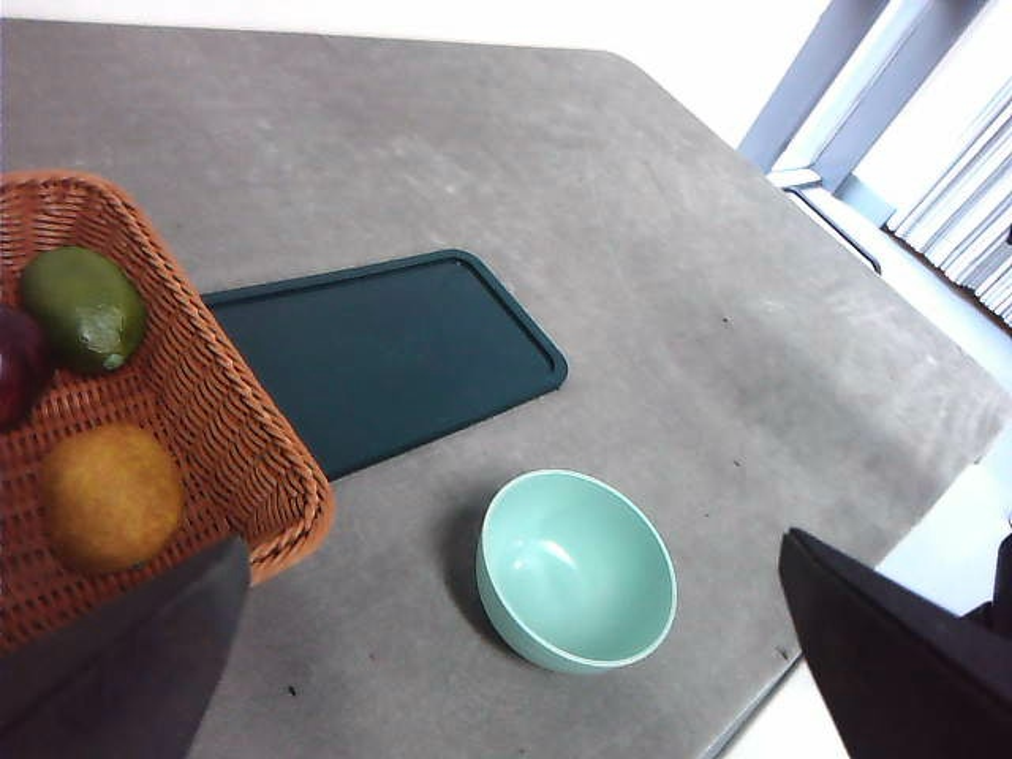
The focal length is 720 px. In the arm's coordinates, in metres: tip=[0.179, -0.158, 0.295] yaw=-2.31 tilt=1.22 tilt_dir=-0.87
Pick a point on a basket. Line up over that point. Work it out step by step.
Basket: pixel (255, 483)
Going straight down, the gripper lands: below the picture
Gap right in the picture ~ -0.067 m
Gap up in the picture ~ 0.173 m
Picture right, in the arm's axes = (cos(yaw), sin(yaw)) = (cos(-2.31), sin(-2.31)) = (-0.674, -0.739)
Picture up, in the arm's axes = (-sin(yaw), cos(yaw)) = (0.739, -0.674)
Move = gap right * picture right + gap up * picture up = -0.067 * (-0.674, -0.739) + 0.173 * (0.739, -0.674) = (0.173, -0.067) m
Target = tip + move = (0.179, -0.158) + (0.173, -0.067) = (0.352, -0.225) m
Distance to move = sqrt(0.173**2 + (-0.067)**2) = 0.186 m
Lined up to begin with (within 0.02 m)? 0.186 >= 0.02, so no
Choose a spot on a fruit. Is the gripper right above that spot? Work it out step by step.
Fruit: pixel (89, 309)
Going straight down, the gripper lands: below the picture
Gap right in the picture ~ -0.172 m
Gap up in the picture ~ 0.238 m
Picture right, in the arm's axes = (cos(yaw), sin(yaw)) = (cos(-2.31), sin(-2.31)) = (-0.674, -0.739)
Picture up, in the arm's axes = (-sin(yaw), cos(yaw)) = (0.739, -0.674)
Move = gap right * picture right + gap up * picture up = -0.172 * (-0.674, -0.739) + 0.238 * (0.739, -0.674) = (0.292, -0.033) m
Target = tip + move = (0.179, -0.158) + (0.292, -0.033) = (0.471, -0.191) m
Distance to move = sqrt(0.292**2 + (-0.033)**2) = 0.294 m
Lined up (within 0.02 m)? 0.294 >= 0.02, so no
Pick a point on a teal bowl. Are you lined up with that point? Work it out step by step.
Teal bowl: pixel (577, 589)
Going straight down, the gripper lands: below the picture
Gap right in the picture ~ 0.132 m
Gap up in the picture ~ 0.173 m
Picture right, in the arm's axes = (cos(yaw), sin(yaw)) = (cos(-2.31), sin(-2.31)) = (-0.674, -0.739)
Picture up, in the arm's axes = (-sin(yaw), cos(yaw)) = (0.739, -0.674)
Move = gap right * picture right + gap up * picture up = 0.132 * (-0.674, -0.739) + 0.173 * (0.739, -0.674) = (0.039, -0.214) m
Target = tip + move = (0.179, -0.158) + (0.039, -0.214) = (0.218, -0.372) m
Distance to move = sqrt(0.039**2 + (-0.214)**2) = 0.218 m
Lined up (within 0.02 m)? 0.218 >= 0.02, so no
